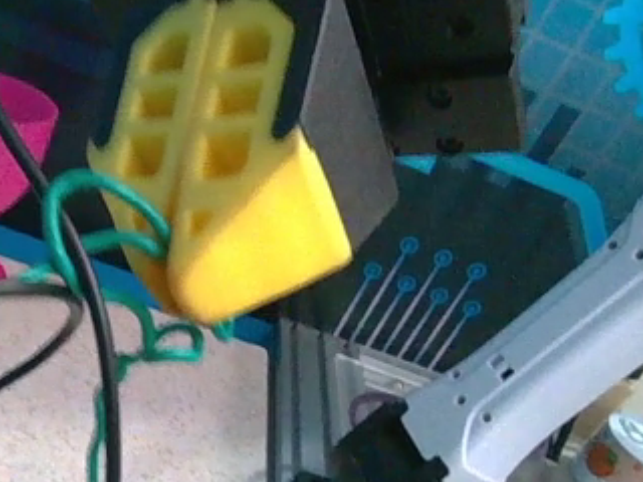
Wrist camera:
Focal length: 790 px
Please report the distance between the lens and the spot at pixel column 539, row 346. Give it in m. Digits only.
0.449
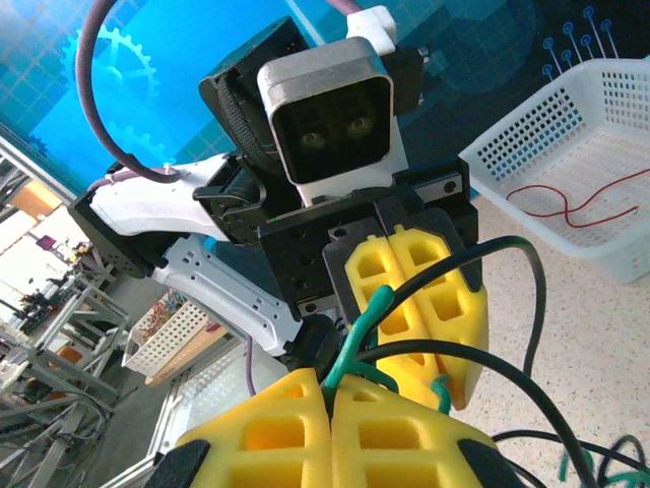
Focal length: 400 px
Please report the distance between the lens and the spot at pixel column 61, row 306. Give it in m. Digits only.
3.727
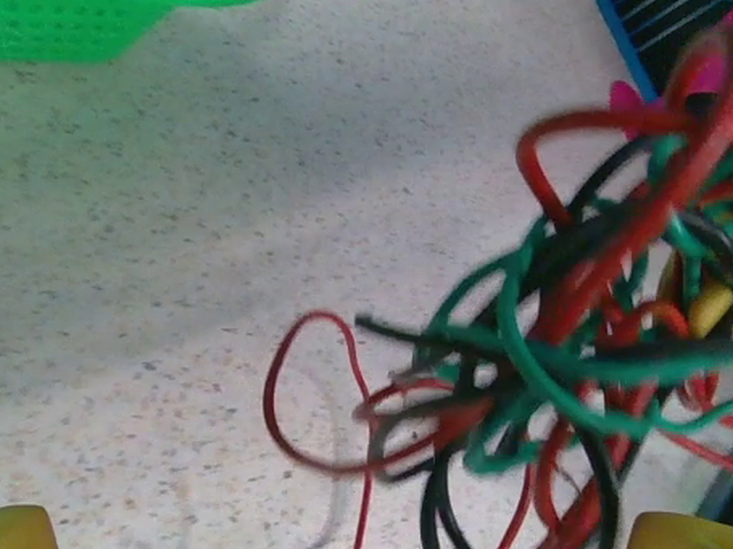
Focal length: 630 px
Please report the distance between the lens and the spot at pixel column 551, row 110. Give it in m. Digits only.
0.515
